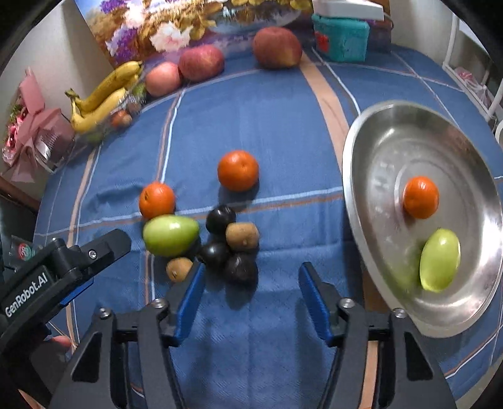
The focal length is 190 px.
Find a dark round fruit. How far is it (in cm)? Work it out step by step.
Location: (222, 215)
Edges: (209, 232), (229, 208)
Apparent span = √((229 - 209)² + (232 - 208)²) = 31 px
Real span ≈ 2.7 cm
Distance = focal length × real span / apparent span = 190 × 2.7 / 31 = 16.5 cm
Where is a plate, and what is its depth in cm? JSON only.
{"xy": [397, 141], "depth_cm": 15.3}
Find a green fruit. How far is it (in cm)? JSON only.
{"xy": [168, 235], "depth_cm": 15.0}
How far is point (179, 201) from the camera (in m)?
0.193
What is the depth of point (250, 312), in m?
0.142
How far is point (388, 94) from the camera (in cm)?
17.4
